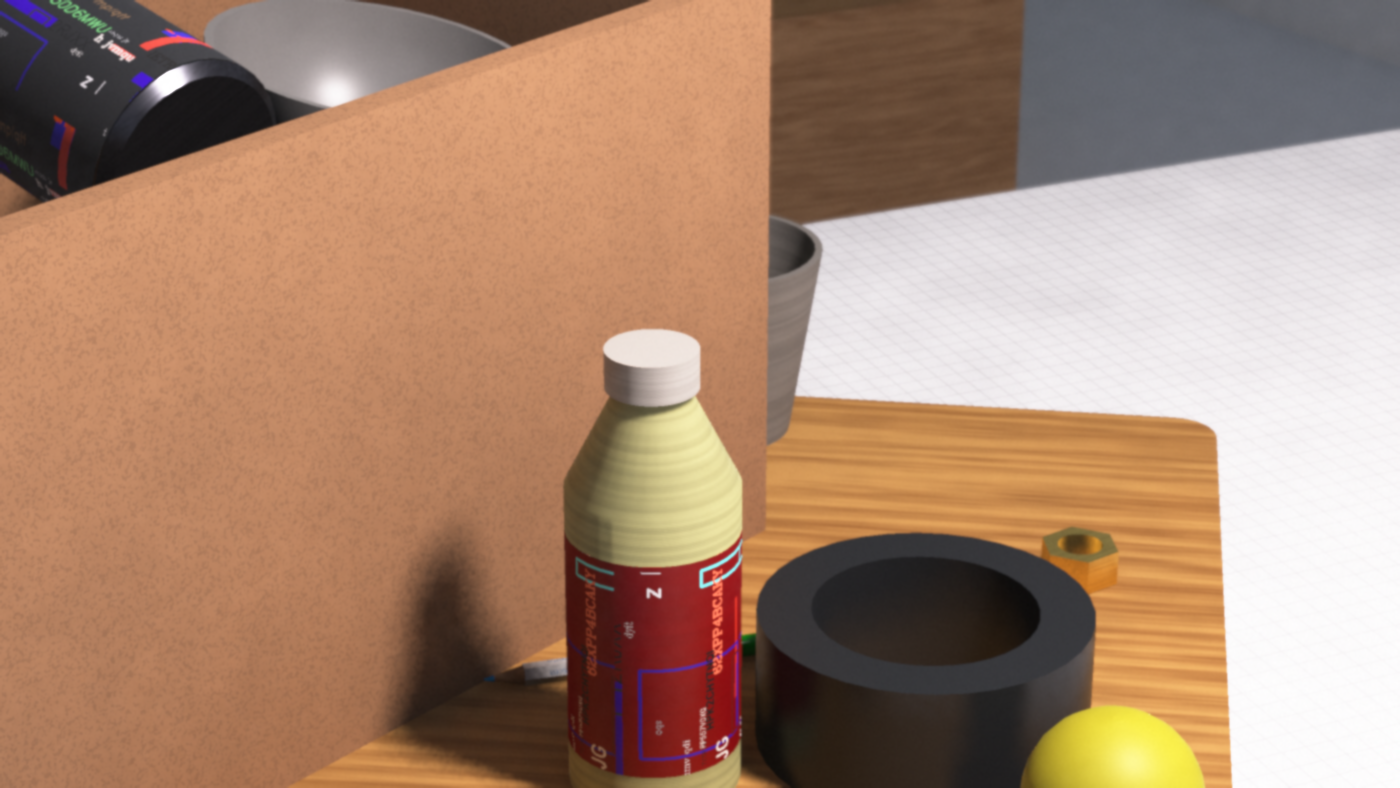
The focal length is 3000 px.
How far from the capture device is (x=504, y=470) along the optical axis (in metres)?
1.024

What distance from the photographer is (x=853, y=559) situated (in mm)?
1027

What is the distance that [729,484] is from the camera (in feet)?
3.076

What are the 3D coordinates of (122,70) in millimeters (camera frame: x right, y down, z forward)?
(-186, -104, 965)

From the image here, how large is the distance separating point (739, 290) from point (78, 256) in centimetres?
31.0

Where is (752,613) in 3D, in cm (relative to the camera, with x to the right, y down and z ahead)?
(1.9, 8.0, 109.2)

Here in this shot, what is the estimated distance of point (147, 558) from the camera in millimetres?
907

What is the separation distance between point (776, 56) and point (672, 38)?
2192 millimetres

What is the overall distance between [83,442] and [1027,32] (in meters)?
3.410

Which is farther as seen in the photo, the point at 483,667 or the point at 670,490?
the point at 483,667

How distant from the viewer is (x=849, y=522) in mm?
1159

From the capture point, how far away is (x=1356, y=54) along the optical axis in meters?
4.094

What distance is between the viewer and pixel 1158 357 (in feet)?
4.279

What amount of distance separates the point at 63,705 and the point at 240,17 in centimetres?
30.0

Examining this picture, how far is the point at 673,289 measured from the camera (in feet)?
3.506

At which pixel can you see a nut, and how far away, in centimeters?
(1083, 556), 110.3 centimeters

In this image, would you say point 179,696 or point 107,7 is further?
point 107,7

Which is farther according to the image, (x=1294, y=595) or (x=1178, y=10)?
(x=1178, y=10)
